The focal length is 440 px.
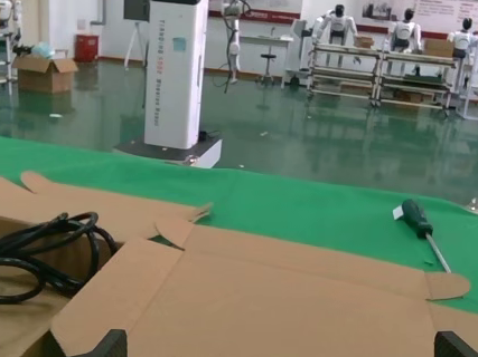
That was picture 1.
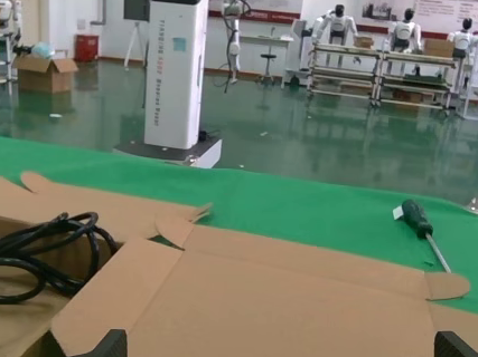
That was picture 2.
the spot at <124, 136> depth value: 371 cm.
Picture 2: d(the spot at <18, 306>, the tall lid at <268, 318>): 23 cm.
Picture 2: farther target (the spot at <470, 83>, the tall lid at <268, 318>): The spot at <470, 83>.
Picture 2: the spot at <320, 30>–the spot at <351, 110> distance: 129 cm.
